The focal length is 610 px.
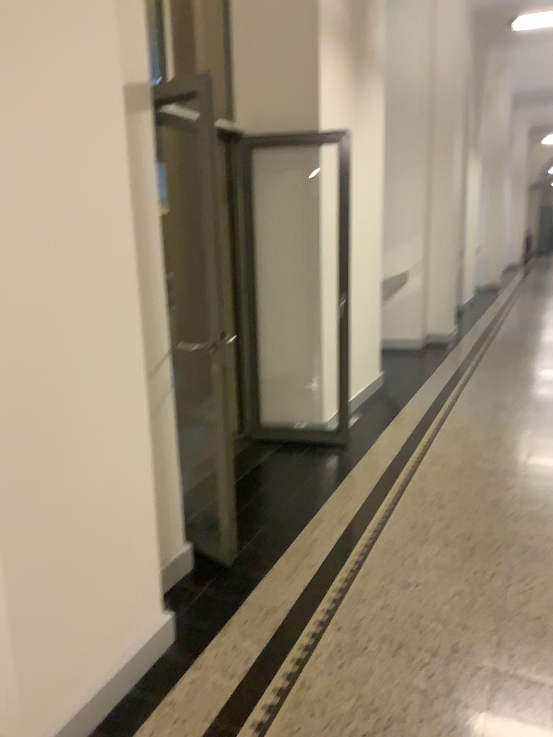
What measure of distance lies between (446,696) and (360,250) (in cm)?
318

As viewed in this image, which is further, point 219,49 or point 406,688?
point 219,49

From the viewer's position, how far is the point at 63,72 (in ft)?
5.48

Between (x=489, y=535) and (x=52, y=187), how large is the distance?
8.58 feet

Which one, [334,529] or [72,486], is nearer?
[72,486]

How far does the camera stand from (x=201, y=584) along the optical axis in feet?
8.94

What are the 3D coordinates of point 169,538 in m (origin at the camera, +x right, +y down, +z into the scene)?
(-0.45, 0.75, 2.59)

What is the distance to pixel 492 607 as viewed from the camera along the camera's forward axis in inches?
99.5

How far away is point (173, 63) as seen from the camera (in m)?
3.96

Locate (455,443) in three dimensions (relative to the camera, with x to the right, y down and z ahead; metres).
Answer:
(1.29, 0.60, 4.39)

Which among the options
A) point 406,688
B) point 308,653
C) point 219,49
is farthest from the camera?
point 219,49

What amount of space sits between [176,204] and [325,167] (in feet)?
4.79

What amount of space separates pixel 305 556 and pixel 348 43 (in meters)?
3.56

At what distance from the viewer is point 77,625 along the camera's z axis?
1.89 m

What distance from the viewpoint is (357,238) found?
447 cm

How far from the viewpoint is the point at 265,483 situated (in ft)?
12.3

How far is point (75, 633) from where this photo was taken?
6.17 feet

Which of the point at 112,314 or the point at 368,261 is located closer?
the point at 112,314

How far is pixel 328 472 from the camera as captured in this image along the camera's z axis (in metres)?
3.91

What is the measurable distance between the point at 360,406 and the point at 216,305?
8.41 feet

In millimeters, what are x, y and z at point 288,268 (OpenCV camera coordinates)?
(89, -650, 4289)

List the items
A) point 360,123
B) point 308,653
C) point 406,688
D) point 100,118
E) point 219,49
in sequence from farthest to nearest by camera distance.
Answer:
point 360,123
point 219,49
point 308,653
point 406,688
point 100,118

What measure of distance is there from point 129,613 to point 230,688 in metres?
0.42
